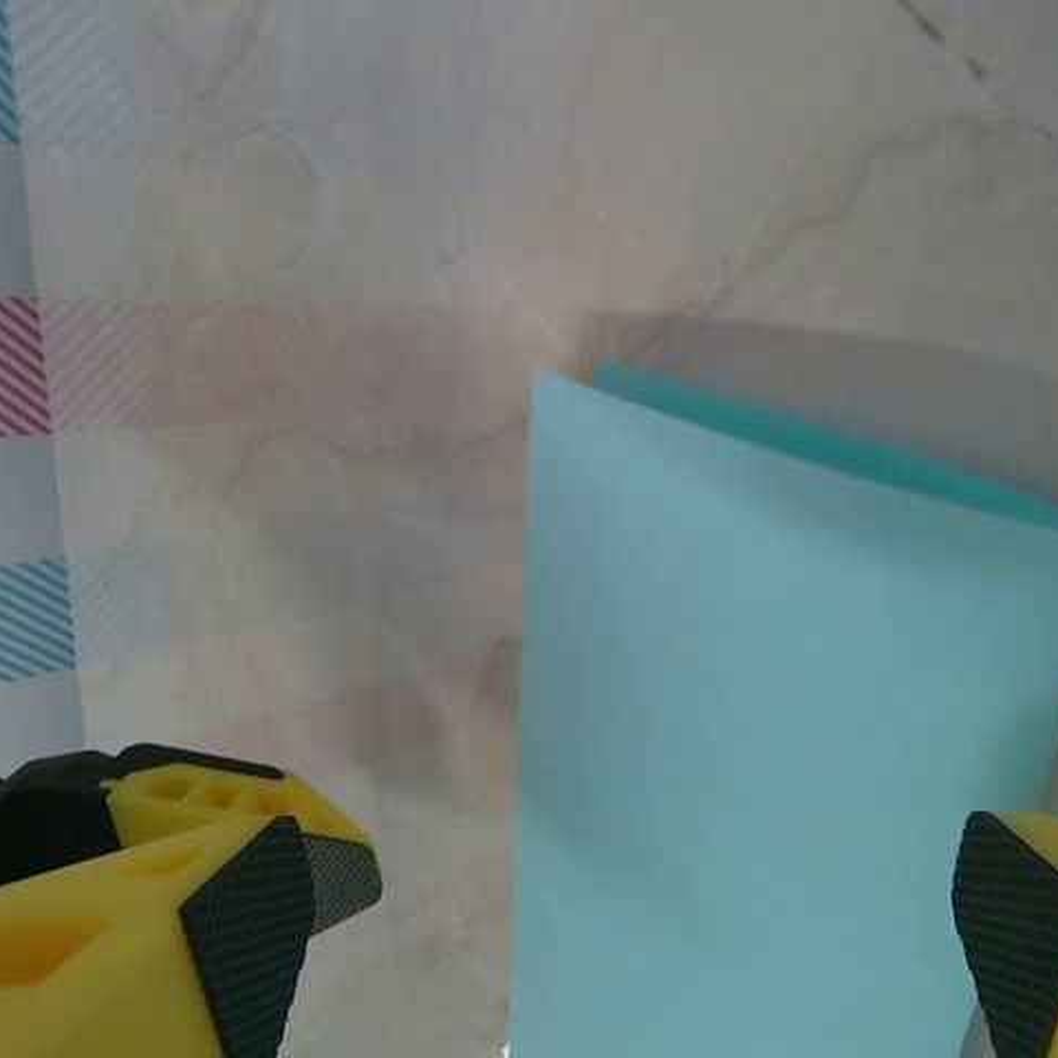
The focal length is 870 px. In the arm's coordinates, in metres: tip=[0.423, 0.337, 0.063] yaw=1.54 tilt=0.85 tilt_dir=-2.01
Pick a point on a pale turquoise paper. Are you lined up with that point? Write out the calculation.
Pale turquoise paper: pixel (807, 638)
Where the gripper would land if lowered straight down: (851, 745)
Error right in the picture ≈ -0.007 m
Error up in the picture ≈ 0.014 m
Picture right, in the arm's axes = (cos(yaw), sin(yaw)) = (cos(1.54), sin(1.54)) = (0.031, 1.000)
Picture up, in the arm's axes = (-sin(yaw), cos(yaw)) = (-1.000, 0.031)
Move = error right × picture right + error up × picture up = -0.007 × (0.031, 1.000) + 0.014 × (-1.000, 0.031) = (-0.014, -0.007) m
Target = tip + move = (0.423, 0.337) + (-0.014, -0.007) = (0.409, 0.330) m
Length of the move = √((-0.014)² + (-0.007)²) = 0.016 m
Lined up (within 0.02 m)? 0.016 < 0.02, so yes
